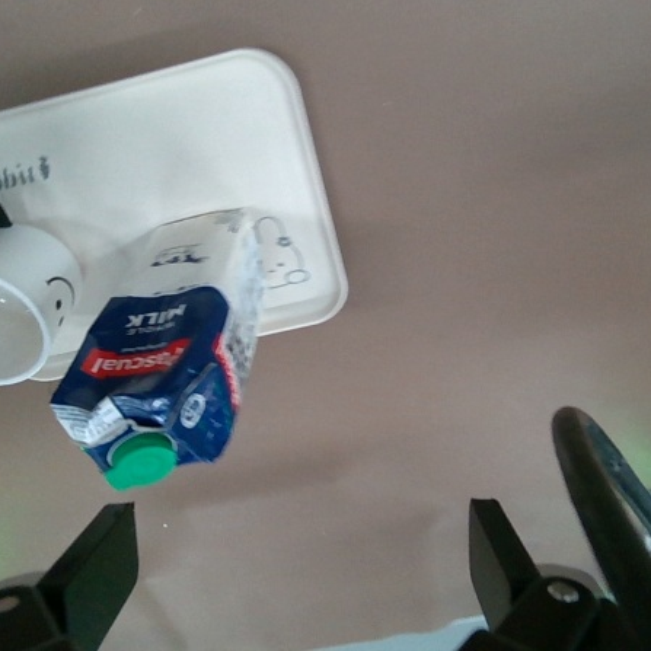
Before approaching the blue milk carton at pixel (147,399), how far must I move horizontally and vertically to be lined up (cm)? 7.0 centimeters to the left, 1.1 centimeters up
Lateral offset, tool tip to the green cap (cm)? 7.1 centimeters to the left
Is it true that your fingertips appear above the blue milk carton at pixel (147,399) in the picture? no
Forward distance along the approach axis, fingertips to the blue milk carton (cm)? about 7.6 centimeters
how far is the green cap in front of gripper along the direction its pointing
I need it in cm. about 7.1 centimeters
